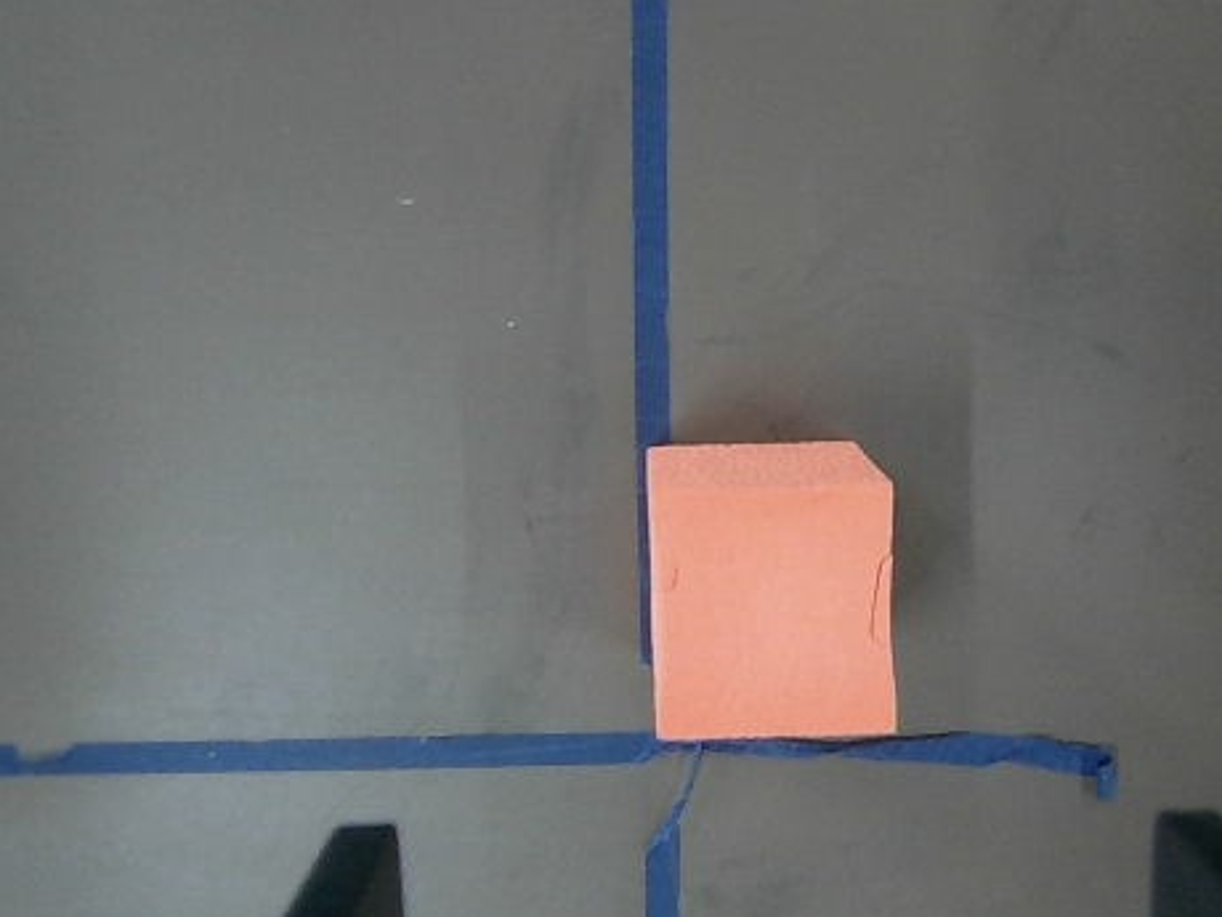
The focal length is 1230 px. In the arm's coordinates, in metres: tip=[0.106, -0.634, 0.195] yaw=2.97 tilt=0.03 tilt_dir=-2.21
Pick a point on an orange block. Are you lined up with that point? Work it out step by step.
Orange block: pixel (769, 532)
Where the gripper would land: (722, 598)
Gap right in the image ≈ 0.012 m
Gap up in the image ≈ 0.015 m
Image right, in the arm's axes = (cos(yaw), sin(yaw)) = (cos(2.97), sin(2.97)) = (-0.985, 0.171)
Image up, in the arm's axes = (-sin(yaw), cos(yaw)) = (-0.171, -0.985)
Move = gap right × image right + gap up × image up = 0.012 × (-0.985, 0.171) + 0.015 × (-0.171, -0.985) = (-0.014, -0.013) m
Target = tip + move = (0.106, -0.634) + (-0.014, -0.013) = (0.092, -0.647) m
Distance to move = √((-0.014)² + (-0.013)²) = 0.019 m
Lined up (within 0.02 m)? 0.019 < 0.02, so yes
